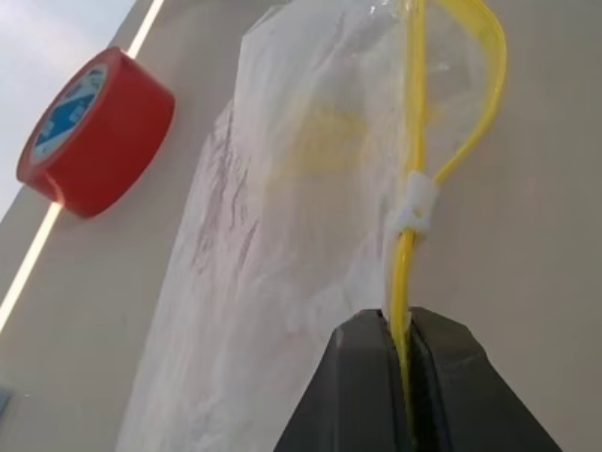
Query: the point at x=428, y=355 or the point at x=5, y=77 nearer to camera
Result: point at x=428, y=355
Query: For this photo, is the point at x=437, y=398 or the point at x=185, y=155 closer to the camera?
Result: point at x=437, y=398
Query: Can you tell me whether the point at x=433, y=325 or the point at x=44, y=407 is closer to the camera?
Result: point at x=433, y=325
Query: Quick one: depth of the point at x=179, y=180 in millimetres? Number only.
Result: 329
